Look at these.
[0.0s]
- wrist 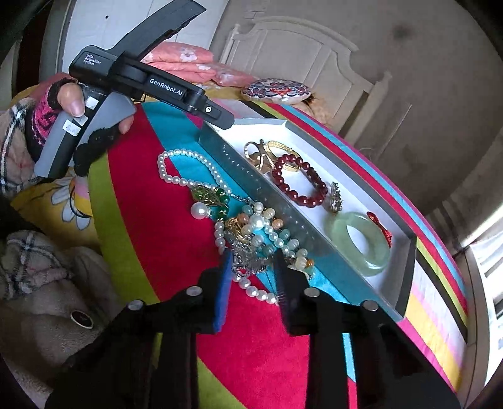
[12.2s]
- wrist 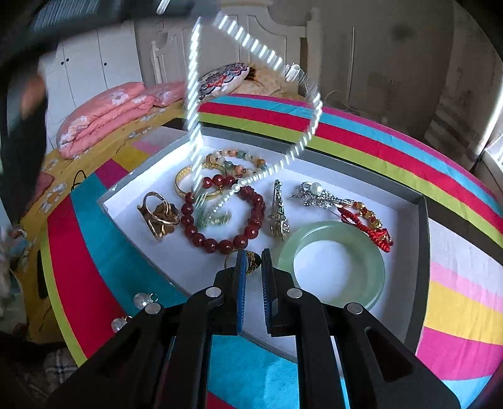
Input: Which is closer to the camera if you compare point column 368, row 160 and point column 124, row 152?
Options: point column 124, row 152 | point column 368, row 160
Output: point column 368, row 160
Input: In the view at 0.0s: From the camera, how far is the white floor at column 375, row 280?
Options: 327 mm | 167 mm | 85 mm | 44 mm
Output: 167 mm
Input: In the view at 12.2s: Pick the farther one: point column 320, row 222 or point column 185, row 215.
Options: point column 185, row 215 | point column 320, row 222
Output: point column 185, row 215
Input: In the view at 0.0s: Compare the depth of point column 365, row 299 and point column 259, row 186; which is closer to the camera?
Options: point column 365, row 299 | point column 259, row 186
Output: point column 365, row 299
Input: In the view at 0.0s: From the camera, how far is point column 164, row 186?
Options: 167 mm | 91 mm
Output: 167 mm
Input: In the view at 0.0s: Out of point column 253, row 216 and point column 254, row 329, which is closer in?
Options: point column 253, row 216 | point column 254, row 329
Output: point column 254, row 329
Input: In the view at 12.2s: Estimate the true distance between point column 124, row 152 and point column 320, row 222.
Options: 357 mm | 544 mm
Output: 357 mm
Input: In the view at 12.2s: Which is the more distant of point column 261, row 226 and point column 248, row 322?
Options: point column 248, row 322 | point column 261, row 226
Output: point column 261, row 226
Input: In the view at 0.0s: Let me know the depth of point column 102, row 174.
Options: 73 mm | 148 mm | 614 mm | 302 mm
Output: 148 mm
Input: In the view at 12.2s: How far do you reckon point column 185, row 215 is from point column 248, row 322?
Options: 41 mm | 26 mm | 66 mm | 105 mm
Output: 105 mm
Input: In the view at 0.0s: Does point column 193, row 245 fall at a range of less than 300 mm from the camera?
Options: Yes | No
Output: Yes
